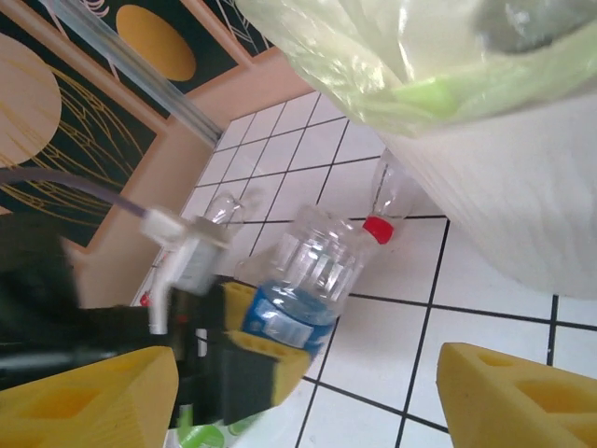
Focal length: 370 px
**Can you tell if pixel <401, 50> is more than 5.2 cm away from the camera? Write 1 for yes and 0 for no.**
1

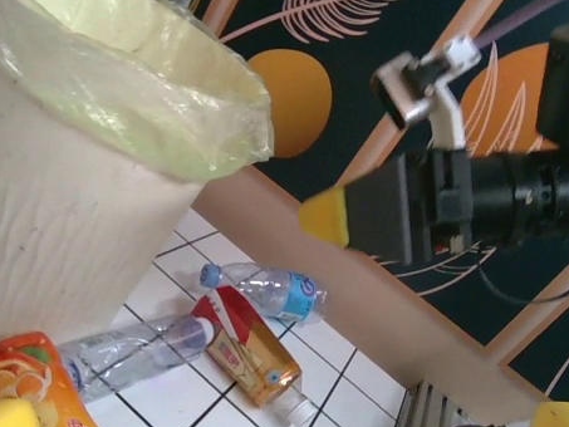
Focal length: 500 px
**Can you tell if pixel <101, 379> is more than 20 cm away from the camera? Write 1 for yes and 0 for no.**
1

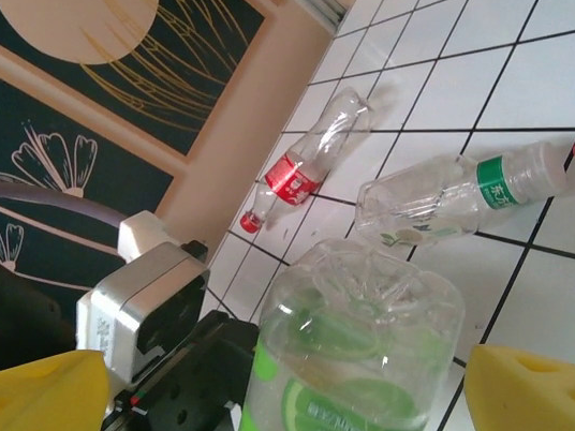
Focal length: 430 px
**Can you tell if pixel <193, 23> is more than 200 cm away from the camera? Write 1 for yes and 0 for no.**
0

